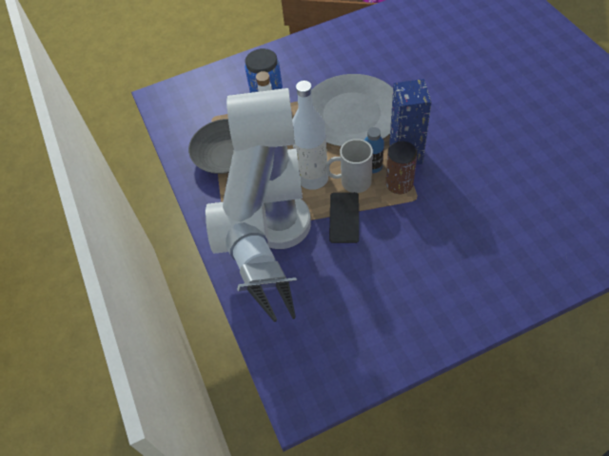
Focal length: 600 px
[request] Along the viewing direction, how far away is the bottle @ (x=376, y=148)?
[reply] 1.39 m
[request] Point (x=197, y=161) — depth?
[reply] 1.49 m
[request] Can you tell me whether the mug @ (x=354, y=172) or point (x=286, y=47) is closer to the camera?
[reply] The mug @ (x=354, y=172)
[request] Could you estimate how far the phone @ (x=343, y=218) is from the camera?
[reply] 1.39 m
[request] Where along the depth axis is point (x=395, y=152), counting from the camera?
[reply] 1.34 m
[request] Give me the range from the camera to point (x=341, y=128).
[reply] 1.55 m
